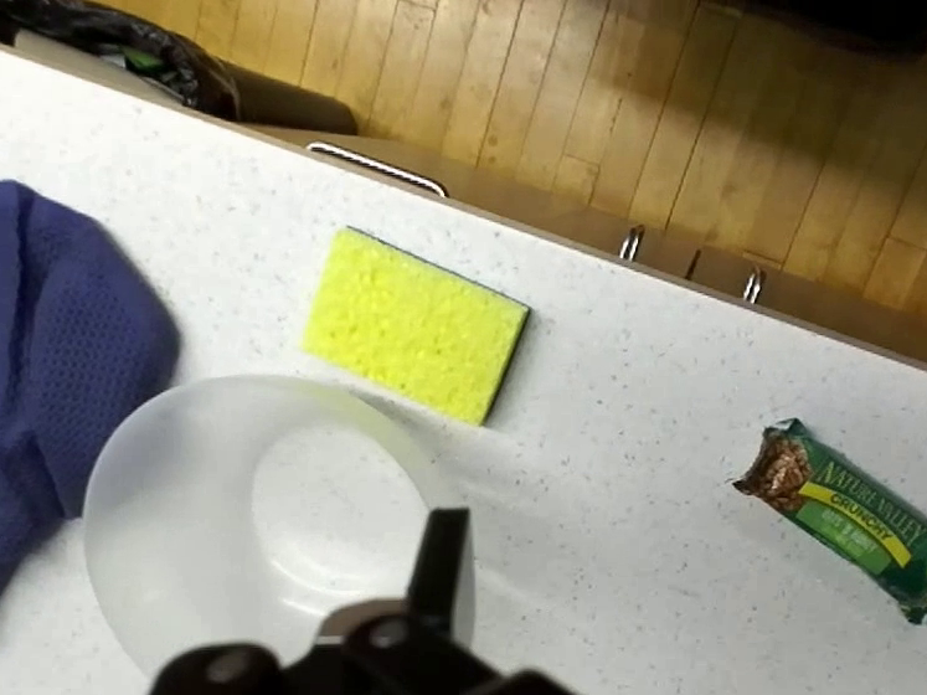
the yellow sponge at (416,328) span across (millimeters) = 74
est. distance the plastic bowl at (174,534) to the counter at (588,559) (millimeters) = 240
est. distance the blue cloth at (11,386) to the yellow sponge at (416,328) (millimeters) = 233
